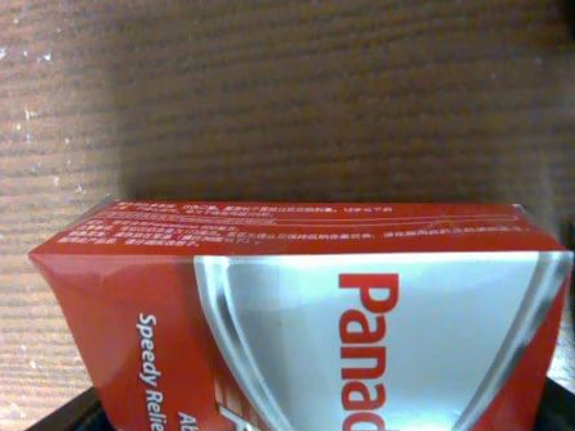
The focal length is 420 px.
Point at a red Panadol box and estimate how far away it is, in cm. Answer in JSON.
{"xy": [300, 331], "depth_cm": 6.1}
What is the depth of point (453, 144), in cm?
8.2
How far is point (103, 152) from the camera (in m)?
0.094
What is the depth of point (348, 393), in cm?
6.4
